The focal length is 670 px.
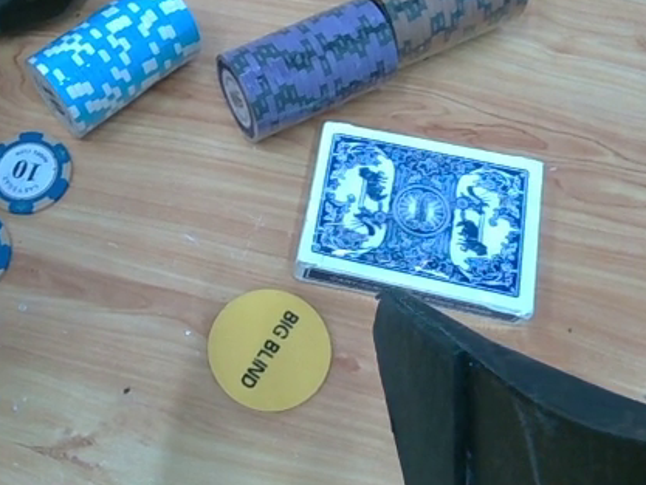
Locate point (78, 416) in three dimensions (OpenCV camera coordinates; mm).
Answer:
(-94, 67, 246)

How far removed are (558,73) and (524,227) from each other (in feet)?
0.307

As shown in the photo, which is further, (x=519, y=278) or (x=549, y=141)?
(x=549, y=141)

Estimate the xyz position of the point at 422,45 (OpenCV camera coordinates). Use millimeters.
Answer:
(41, -85, 294)

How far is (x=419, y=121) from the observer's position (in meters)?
0.310

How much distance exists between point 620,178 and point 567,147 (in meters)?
0.025

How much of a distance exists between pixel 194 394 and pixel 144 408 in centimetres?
2.0

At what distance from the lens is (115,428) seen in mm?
246

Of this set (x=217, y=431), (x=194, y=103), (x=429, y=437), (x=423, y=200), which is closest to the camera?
(x=429, y=437)

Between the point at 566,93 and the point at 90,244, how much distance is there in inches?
8.86

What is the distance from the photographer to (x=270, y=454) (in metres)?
0.251

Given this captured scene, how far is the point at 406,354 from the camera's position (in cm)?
12.8

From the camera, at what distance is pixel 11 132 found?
283mm

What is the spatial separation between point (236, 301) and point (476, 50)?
16.7cm

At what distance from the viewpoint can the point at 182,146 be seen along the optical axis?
29.1cm

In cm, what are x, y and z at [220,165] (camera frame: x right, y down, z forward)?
(-4.6, -3.4, 29.1)

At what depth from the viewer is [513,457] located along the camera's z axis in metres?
0.087

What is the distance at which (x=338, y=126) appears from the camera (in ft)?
0.927

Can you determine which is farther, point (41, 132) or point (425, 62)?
point (425, 62)

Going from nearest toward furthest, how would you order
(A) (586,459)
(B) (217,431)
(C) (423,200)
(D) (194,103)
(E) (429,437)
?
(A) (586,459) → (E) (429,437) → (B) (217,431) → (C) (423,200) → (D) (194,103)

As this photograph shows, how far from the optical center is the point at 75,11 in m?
0.310

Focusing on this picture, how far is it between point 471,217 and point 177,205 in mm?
120

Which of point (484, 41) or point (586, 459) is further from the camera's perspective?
point (484, 41)
